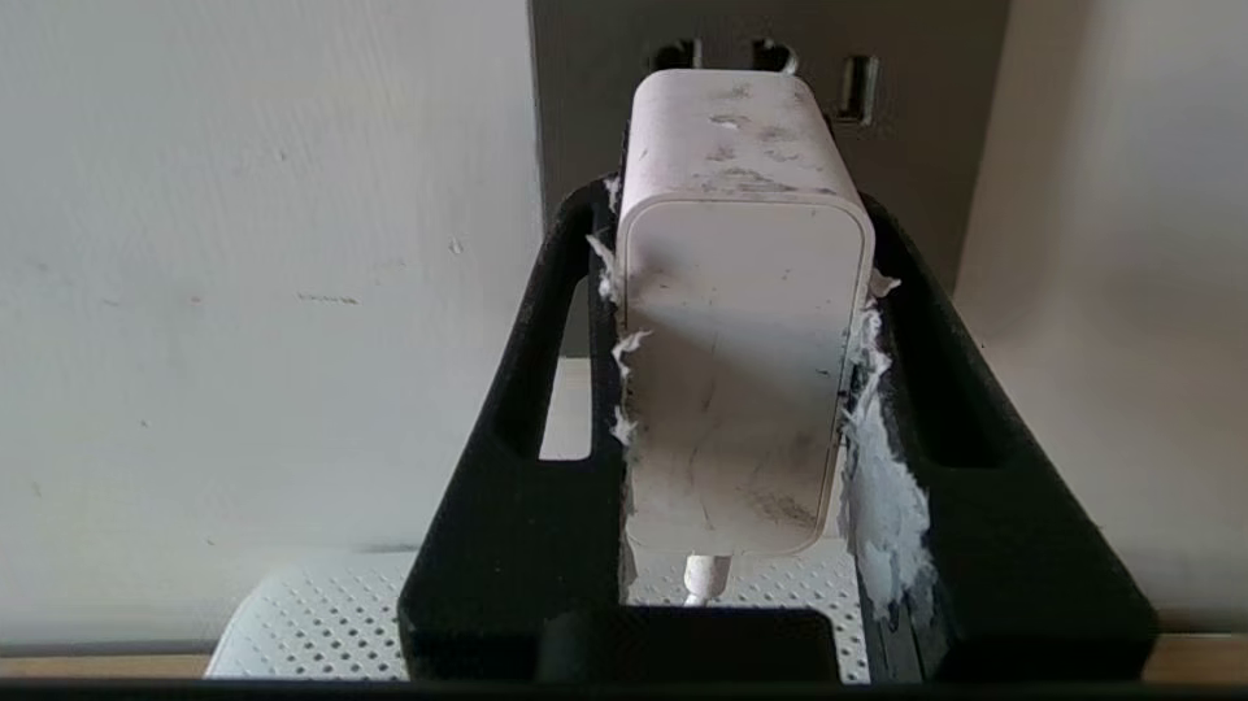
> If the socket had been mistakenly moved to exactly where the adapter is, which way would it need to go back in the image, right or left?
right
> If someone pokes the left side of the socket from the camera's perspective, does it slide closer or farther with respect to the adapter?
farther
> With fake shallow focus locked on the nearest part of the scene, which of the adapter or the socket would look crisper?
the adapter
